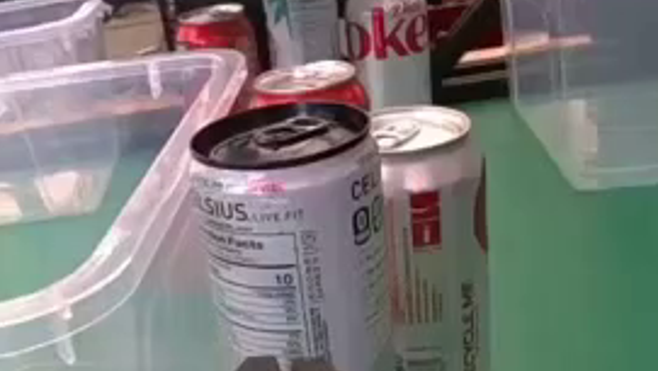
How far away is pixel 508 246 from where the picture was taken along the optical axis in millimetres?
494

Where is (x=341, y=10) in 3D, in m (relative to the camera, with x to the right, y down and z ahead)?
(0.007, -0.148, 0.694)

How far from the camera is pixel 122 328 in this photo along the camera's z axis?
21.4 centimetres

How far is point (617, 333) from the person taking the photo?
1.314 feet

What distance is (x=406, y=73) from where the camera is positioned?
2.253ft

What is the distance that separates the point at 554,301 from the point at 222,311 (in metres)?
0.245

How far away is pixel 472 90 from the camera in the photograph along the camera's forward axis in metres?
0.786

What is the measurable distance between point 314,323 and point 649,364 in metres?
0.210

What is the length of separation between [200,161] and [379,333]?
0.078m

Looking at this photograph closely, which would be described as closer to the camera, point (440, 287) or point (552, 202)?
point (440, 287)

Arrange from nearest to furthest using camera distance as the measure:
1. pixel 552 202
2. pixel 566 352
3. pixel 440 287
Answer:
pixel 440 287 < pixel 566 352 < pixel 552 202

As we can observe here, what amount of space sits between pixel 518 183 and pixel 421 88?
6.22 inches

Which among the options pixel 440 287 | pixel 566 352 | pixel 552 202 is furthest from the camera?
pixel 552 202

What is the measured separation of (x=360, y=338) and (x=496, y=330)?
190 mm

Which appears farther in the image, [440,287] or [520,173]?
[520,173]

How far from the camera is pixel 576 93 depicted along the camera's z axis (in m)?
0.537

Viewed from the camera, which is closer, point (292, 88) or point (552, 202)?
point (292, 88)

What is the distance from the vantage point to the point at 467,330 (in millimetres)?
346

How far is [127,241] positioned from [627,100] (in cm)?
40.8

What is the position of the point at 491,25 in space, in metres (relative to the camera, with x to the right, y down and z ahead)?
(0.155, -0.156, 0.821)

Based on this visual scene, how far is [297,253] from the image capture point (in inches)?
8.77

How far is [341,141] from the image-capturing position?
22.9cm

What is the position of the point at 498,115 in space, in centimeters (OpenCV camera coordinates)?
(14.3, -5.9, 71.6)
